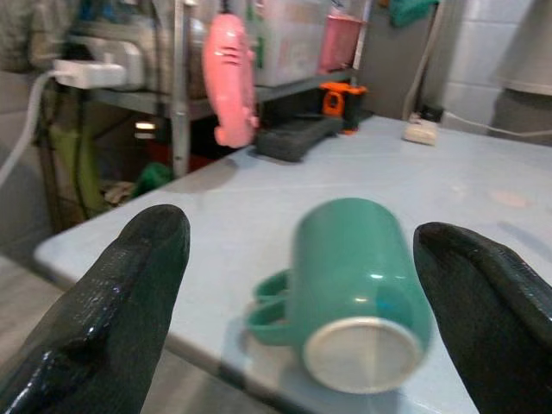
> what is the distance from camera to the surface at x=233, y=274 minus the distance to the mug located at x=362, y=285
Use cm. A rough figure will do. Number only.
11
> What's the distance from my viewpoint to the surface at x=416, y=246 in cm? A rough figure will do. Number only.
10
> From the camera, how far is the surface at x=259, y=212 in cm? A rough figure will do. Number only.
37
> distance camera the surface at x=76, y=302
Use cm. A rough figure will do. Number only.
6
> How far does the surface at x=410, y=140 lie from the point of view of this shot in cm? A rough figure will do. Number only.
67
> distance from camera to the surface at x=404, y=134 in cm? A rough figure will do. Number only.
68
